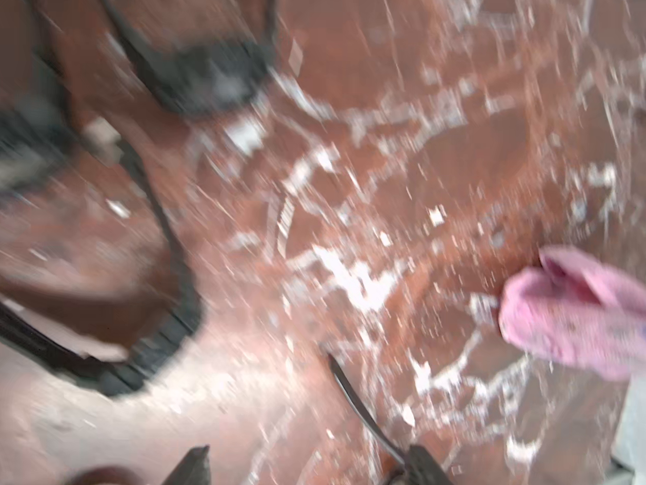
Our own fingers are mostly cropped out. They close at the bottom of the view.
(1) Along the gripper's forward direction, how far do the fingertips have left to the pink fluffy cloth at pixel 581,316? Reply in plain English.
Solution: It's 16.8 cm.
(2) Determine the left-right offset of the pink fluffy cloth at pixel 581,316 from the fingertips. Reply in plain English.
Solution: Just about 21.9 cm right.
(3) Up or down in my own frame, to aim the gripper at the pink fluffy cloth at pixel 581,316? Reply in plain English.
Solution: The gripper should go down.
